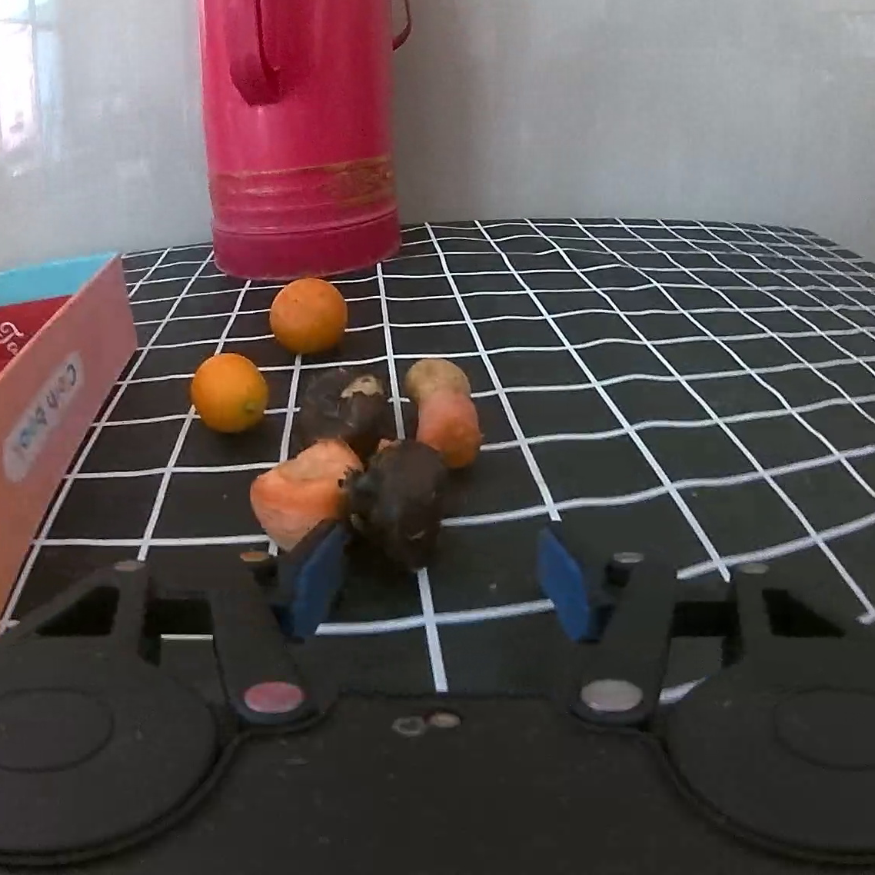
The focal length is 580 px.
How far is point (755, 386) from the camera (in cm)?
26.1
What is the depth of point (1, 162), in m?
0.408
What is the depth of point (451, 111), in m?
0.475
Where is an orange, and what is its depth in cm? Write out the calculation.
Location: (230, 387)
Edges: (209, 357), (249, 428)
Size in the image = √((249 - 209)² + (428 - 357)²) = 81 px
True size ≈ 3.2 cm
Distance = focal length · true size / size in the image = 580 · 3.2 / 81 = 22.9 cm
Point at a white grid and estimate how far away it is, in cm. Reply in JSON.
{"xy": [824, 272], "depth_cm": 43.4}
